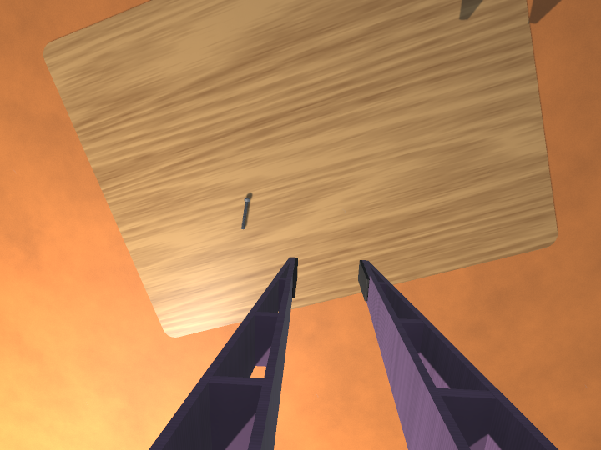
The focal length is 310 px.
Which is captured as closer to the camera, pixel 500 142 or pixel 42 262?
pixel 500 142

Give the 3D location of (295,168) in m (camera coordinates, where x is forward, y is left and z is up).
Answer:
(0.257, 0.004, 0.046)

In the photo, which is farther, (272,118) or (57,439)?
(57,439)

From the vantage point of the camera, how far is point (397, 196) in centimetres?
25.6

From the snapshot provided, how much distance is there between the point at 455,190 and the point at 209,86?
8.35 inches

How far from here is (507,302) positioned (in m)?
0.271

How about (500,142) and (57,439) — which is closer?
(500,142)

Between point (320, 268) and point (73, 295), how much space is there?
0.239 meters

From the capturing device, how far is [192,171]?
10.38 inches

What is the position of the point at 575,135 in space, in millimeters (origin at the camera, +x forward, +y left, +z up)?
(236, -207, 67)

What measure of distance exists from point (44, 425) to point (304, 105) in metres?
0.432

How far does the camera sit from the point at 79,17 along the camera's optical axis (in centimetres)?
24.2

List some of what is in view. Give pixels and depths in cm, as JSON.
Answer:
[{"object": "bolt", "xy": [244, 212], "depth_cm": 26.5}]

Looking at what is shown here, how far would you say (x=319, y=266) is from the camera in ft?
0.902

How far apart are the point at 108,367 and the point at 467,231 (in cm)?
36.4

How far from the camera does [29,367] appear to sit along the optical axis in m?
0.325

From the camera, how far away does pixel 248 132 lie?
25.3 cm

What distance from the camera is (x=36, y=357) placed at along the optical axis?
322mm
